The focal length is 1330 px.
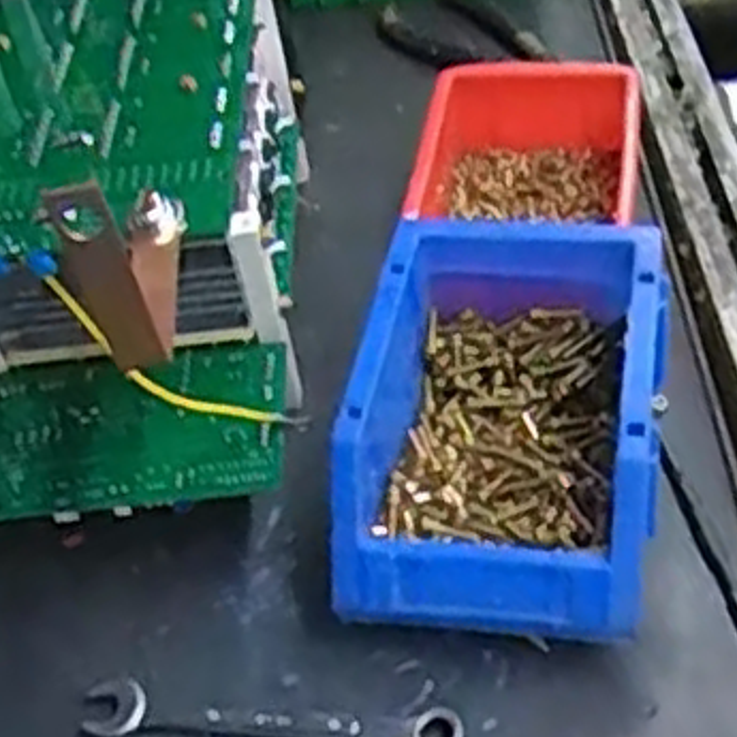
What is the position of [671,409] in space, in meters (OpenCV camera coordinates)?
(0.122, 0.016, 0.527)

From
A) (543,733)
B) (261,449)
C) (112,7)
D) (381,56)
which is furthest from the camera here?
(381,56)

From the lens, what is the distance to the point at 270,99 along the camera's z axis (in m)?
0.602

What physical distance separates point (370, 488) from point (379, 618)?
0.046 meters

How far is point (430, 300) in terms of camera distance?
531 mm

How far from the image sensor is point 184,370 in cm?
52.7

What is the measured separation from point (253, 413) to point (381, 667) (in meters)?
0.104

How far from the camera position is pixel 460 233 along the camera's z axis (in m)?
0.524

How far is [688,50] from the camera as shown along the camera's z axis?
745 mm

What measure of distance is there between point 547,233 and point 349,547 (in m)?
0.149

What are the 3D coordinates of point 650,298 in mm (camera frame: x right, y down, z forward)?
(103, -26, 478)

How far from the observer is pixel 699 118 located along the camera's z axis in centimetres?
68.6

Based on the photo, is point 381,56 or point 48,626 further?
point 381,56

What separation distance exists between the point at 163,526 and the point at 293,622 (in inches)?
2.89

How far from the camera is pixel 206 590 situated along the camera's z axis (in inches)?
19.83

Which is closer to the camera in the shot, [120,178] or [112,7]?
[120,178]

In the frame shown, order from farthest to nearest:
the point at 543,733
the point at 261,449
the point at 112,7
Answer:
the point at 112,7, the point at 261,449, the point at 543,733

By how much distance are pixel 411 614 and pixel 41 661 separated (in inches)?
5.55

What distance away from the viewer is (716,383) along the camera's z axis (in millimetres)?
543

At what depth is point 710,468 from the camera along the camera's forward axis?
50.7cm

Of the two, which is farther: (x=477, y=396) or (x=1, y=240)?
(x=477, y=396)

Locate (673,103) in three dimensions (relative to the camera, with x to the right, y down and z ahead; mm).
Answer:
(164, -143, 697)

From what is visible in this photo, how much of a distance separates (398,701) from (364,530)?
59 mm
